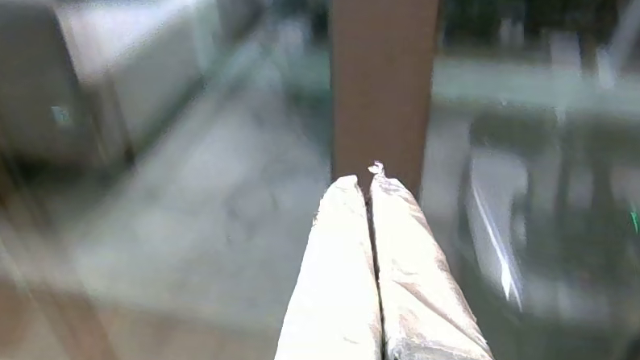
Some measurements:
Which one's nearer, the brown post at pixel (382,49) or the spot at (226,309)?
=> The brown post at pixel (382,49)
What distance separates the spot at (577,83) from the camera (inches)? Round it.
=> 19 inches
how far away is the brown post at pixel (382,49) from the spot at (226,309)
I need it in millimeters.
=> 536 millimeters
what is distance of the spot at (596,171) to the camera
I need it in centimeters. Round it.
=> 55 centimeters
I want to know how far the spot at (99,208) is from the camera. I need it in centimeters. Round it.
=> 76 centimeters
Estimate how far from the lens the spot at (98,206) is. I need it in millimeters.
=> 757 millimeters
